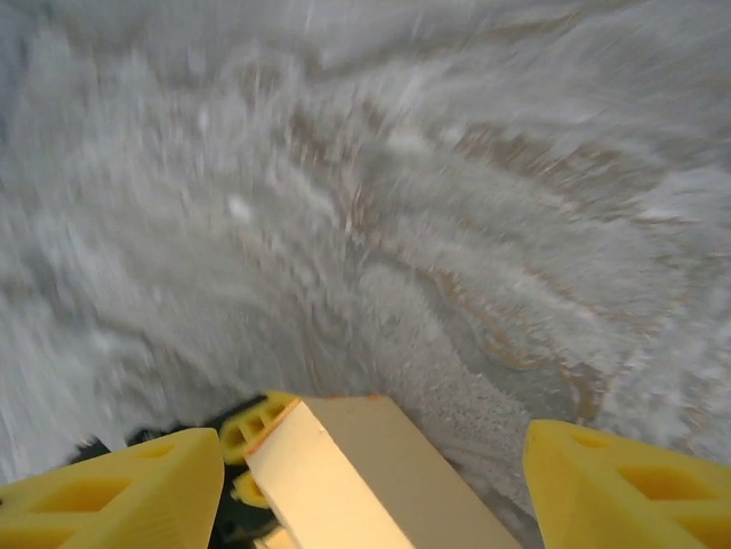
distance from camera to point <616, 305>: 245 mm
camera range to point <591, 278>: 253 mm
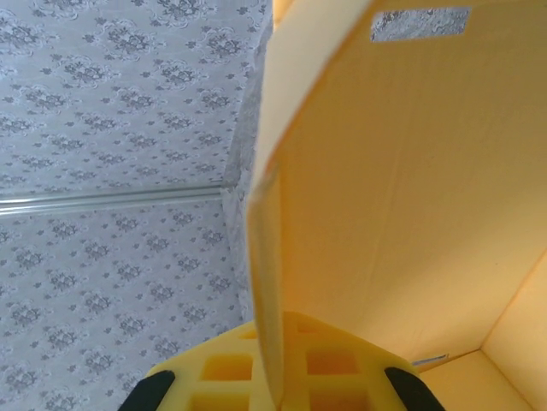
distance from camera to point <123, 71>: 486 mm
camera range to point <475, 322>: 164 mm
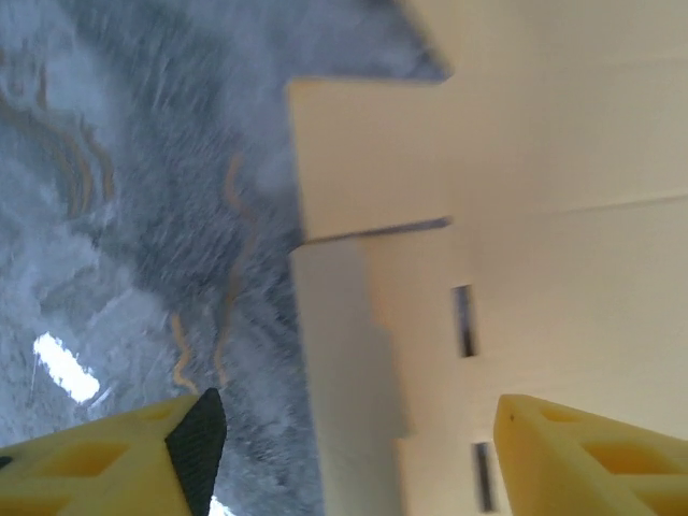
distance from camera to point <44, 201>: 107 mm
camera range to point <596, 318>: 129 mm
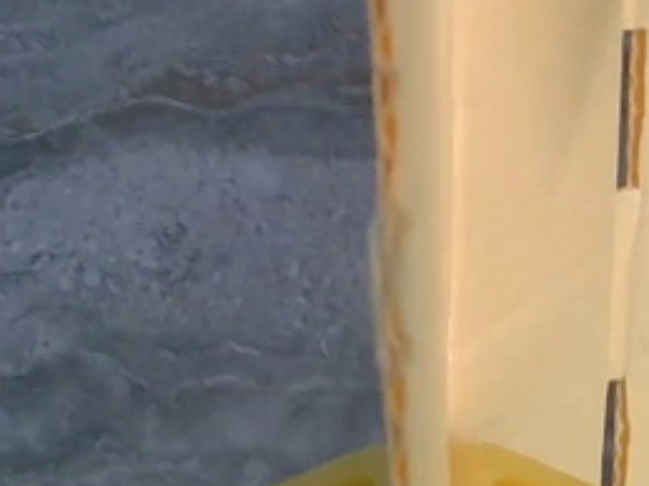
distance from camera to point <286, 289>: 235 mm
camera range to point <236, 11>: 273 mm
